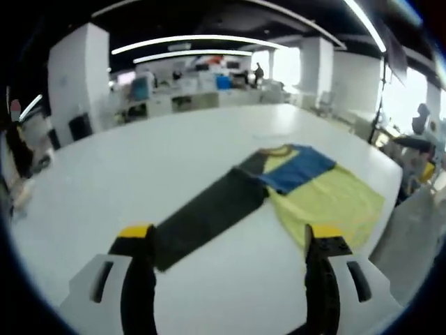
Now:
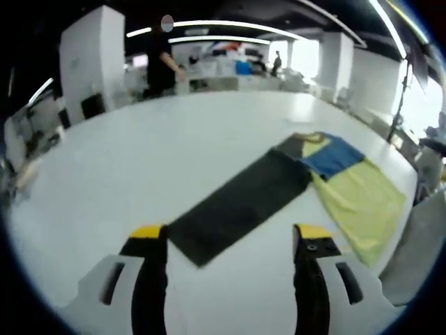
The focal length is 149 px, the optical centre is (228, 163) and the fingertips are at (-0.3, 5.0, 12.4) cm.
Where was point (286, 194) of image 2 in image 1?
[240, 211]
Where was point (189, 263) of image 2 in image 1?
[156, 271]
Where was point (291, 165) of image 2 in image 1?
[249, 182]
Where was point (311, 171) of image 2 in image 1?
[268, 187]
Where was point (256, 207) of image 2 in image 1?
[210, 224]
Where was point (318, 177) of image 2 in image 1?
[275, 193]
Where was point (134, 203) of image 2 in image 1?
[115, 220]
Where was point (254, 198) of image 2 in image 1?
[210, 216]
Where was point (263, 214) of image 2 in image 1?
[215, 231]
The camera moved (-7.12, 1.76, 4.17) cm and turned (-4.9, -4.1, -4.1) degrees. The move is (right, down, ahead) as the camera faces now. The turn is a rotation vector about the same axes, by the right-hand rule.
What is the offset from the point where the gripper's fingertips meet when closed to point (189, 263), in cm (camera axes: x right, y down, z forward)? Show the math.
In image 1: (156, 271)
Lens distortion: too large to triangulate
Depth ≈ 16.7 cm
Right of the camera ≈ -5.4 cm
Down from the camera ≈ 13.9 cm
Offset = (right, down, depth) - fingertips = (-5.4, 13.9, 16.7) - (-0.3, 5.0, 12.4) = (-5.1, 8.9, 4.3) cm
Would the fingertips close on that exact spot? no
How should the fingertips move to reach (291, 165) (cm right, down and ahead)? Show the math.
In image 1: (249, 182)
Lens distortion: too large to triangulate
Depth ≈ 33.5 cm
Right of the camera ≈ 15.2 cm
Down from the camera ≈ 0.4 cm
Offset = (right, down, depth) - fingertips = (15.2, 0.4, 33.5) - (-0.3, 5.0, 12.4) = (15.5, -4.6, 21.1) cm
Would the fingertips close on that exact spot? no
